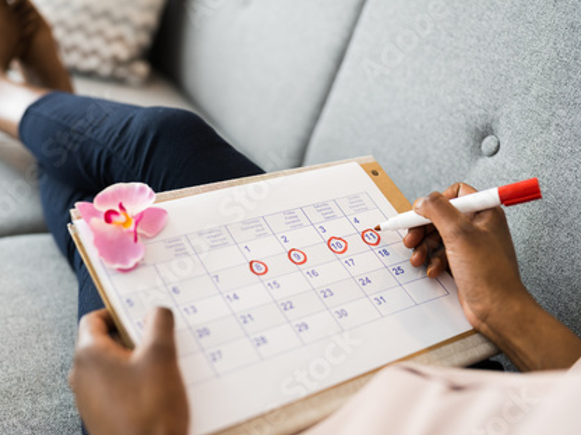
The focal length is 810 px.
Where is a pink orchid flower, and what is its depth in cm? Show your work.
Pixel: (123, 222)
Opposite edges: (112, 266), (133, 183)
Size in pixels = √((133 − 112)² + (266 − 183)²) = 86 px
Actual size ≈ 6.7 cm
Distance = focal length × actual size / size in pixels = 810 × 6.7 / 86 = 63.1 cm
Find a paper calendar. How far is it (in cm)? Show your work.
Pixel: (281, 292)
Opposite edges: (108, 300), (451, 280)
Size in pixels = √((451 − 108)² + (300 − 280)²) = 344 px
Actual size ≈ 26.4 cm
Distance = focal length × actual size / size in pixels = 810 × 26.4 / 344 = 62.2 cm
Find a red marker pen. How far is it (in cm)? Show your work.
Pixel: (474, 202)
Opposite edges: (374, 227), (538, 187)
Size in pixels = √((538 − 374)² + (227 − 187)²) = 169 px
Actual size ≈ 13.2 cm
Distance = focal length × actual size / size in pixels = 810 × 13.2 / 169 = 63.3 cm
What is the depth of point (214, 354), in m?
0.57
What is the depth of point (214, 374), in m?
0.56
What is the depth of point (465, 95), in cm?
79.8
